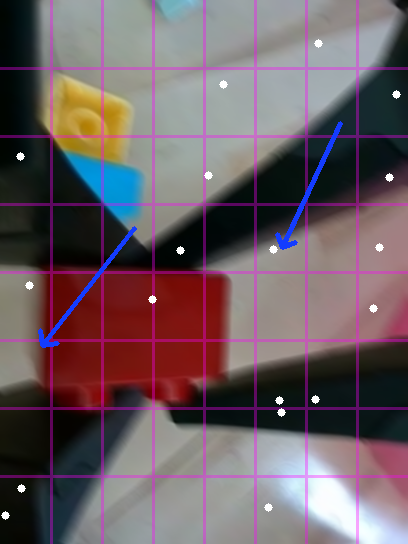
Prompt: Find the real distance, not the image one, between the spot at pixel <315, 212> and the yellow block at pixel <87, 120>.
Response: approximately 13.4 cm

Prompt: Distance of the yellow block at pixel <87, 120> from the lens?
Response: approximately 18.3 cm

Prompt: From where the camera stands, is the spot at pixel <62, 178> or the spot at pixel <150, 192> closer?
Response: the spot at pixel <62, 178>

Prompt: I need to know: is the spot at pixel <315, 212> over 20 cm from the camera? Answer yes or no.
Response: no

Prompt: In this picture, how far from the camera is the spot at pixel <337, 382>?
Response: approximately 7.4 cm

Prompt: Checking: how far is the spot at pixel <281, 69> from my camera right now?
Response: approximately 27.1 cm

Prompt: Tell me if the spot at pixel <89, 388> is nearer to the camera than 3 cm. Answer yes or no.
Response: no

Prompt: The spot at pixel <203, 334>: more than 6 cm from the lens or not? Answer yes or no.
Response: yes

